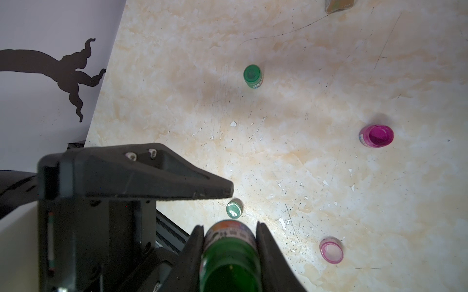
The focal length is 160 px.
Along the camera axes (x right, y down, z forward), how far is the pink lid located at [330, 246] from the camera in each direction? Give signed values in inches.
[6.8, 6.6, 10.9]
